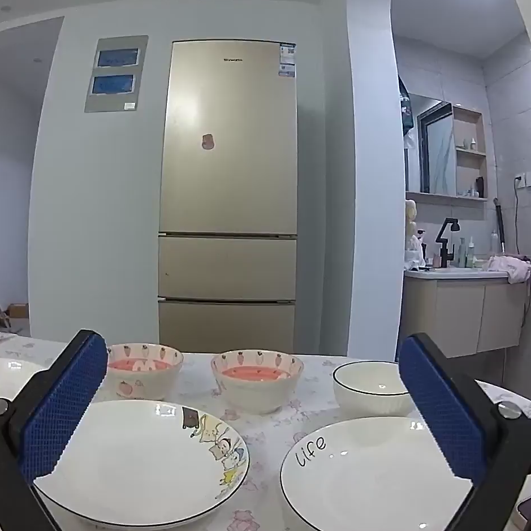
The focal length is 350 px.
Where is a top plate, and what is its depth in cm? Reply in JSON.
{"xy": [375, 484], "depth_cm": 23.5}
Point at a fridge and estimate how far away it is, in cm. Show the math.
Location: (228, 178)
Edge pixels: (161, 196), (296, 197)
Apparent span = sqrt((296 - 161)**2 + (197 - 196)**2) = 135 px
True span ~ 50.8 cm
Depth = focal length * true span / apparent span = 350 * 50.8 / 135 = 131.7 cm
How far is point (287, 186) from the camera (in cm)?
129.3
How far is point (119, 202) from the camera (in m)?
1.76
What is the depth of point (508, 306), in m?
1.40
